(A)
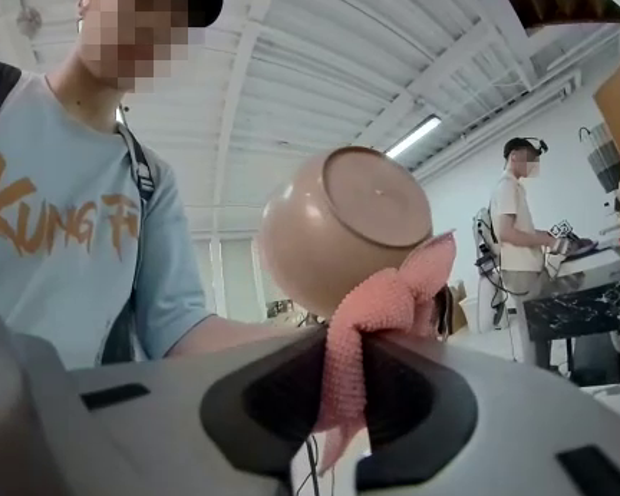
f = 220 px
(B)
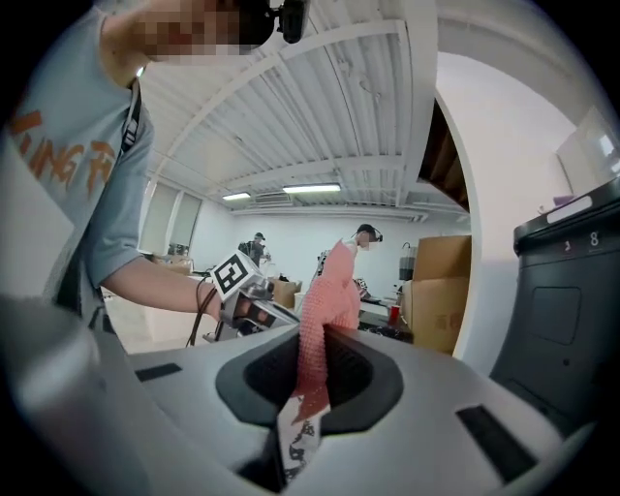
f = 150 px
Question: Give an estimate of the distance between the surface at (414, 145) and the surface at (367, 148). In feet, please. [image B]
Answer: 2.4

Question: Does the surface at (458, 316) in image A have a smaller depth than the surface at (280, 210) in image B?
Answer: yep

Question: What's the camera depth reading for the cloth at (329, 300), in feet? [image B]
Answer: 0.3

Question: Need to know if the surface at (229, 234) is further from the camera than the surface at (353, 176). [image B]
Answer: yep

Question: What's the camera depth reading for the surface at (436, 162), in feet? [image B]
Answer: 4.6

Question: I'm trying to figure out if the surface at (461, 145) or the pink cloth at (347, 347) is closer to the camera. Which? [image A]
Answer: pink cloth at (347, 347)

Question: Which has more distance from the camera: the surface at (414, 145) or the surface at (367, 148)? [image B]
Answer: surface at (367, 148)

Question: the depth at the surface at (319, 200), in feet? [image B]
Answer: 12.7

